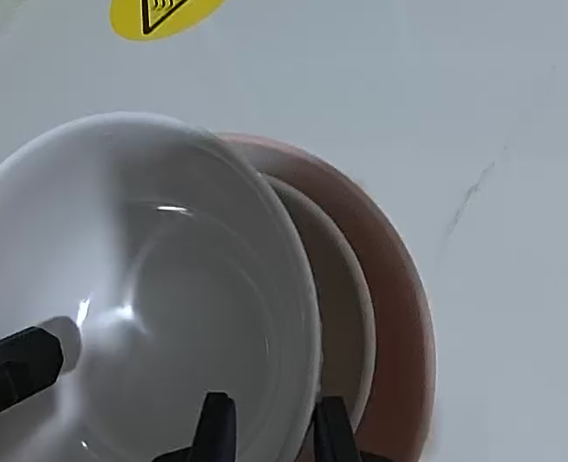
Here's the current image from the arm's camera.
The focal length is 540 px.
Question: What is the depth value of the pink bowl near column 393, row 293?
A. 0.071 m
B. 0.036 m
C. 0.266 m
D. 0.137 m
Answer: D

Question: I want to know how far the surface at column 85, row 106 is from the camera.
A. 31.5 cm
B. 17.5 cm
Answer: A

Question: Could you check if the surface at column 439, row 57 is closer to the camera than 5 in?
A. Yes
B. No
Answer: B

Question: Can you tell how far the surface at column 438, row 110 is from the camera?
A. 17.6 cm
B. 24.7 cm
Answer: B

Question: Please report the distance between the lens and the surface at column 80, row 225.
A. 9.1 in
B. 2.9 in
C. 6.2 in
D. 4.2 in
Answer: C

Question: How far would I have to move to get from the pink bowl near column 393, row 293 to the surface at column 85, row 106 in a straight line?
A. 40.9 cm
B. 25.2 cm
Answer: B

